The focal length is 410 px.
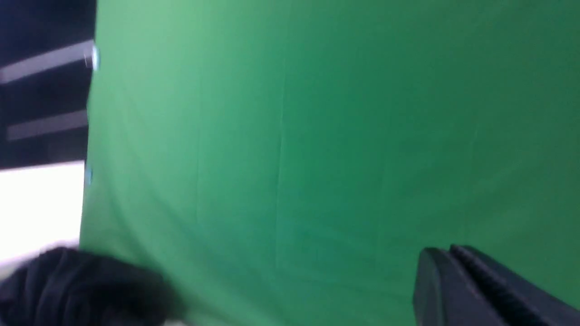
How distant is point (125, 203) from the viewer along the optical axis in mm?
835

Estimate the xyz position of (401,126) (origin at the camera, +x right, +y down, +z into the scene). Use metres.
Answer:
(0.152, -0.065, 0.605)

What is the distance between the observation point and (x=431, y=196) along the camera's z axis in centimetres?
59.4

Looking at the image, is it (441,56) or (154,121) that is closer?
(441,56)

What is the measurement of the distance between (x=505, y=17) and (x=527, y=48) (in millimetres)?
49

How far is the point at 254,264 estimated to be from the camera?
0.726m

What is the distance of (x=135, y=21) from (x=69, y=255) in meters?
0.451

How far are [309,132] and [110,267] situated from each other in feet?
1.430

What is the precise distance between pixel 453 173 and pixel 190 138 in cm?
46.2

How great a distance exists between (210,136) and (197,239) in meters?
0.197

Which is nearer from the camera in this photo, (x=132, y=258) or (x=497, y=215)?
(x=497, y=215)

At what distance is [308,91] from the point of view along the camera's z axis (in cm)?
66.2

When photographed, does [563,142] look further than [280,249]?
No

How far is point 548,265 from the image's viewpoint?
536 millimetres

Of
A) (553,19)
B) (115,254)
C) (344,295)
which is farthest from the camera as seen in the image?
(115,254)

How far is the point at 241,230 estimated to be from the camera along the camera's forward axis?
28.76 inches

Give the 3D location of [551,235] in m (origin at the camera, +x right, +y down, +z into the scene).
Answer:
(0.326, 0.084, 0.533)

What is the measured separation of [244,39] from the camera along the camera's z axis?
70.3 cm

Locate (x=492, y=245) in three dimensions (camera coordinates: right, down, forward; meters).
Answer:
(0.265, 0.102, 0.563)

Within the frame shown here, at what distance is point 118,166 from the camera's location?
83.8 centimetres

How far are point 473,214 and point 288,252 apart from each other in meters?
0.299

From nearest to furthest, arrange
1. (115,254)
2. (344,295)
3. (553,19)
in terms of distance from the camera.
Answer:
1. (553,19)
2. (344,295)
3. (115,254)

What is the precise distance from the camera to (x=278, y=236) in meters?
0.702
